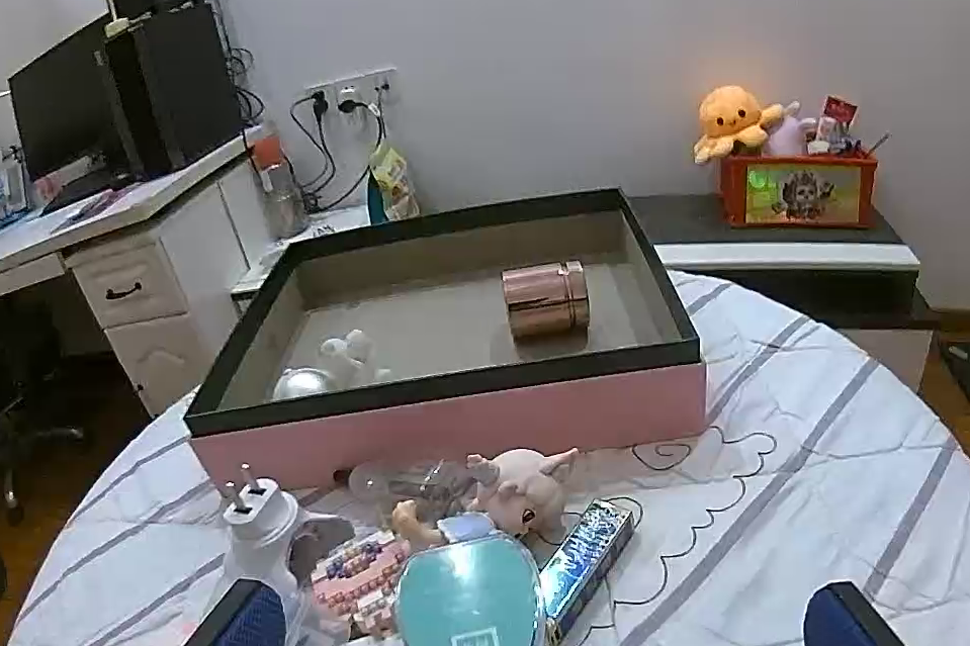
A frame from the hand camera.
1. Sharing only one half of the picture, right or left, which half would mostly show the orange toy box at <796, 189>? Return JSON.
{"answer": "right"}
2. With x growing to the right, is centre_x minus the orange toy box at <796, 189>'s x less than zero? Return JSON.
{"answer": "yes"}
